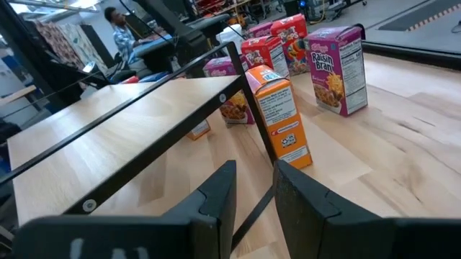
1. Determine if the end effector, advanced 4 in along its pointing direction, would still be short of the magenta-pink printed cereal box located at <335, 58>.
Yes.
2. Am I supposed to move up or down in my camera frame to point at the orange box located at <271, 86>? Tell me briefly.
Direction: up.
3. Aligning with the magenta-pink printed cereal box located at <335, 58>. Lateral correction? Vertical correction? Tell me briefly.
5.1 in right and 1.4 in up.
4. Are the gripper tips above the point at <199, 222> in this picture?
Yes.
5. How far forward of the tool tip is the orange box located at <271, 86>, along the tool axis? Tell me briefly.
About 6.1 in.
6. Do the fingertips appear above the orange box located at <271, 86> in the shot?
No.
